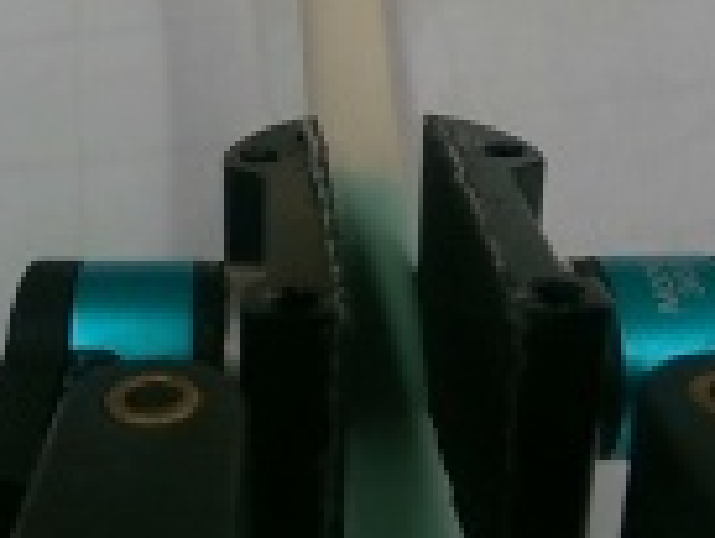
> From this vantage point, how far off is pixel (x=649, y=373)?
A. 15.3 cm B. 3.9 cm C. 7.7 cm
C.
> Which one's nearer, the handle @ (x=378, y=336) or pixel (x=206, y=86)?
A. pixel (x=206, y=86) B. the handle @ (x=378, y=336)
B.
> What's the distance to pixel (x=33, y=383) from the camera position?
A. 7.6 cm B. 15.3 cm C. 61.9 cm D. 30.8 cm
A.
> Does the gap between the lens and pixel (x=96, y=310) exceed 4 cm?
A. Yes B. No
A.
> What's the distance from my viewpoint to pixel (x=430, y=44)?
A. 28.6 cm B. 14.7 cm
B.
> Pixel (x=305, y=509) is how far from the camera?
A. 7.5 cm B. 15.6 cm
A.
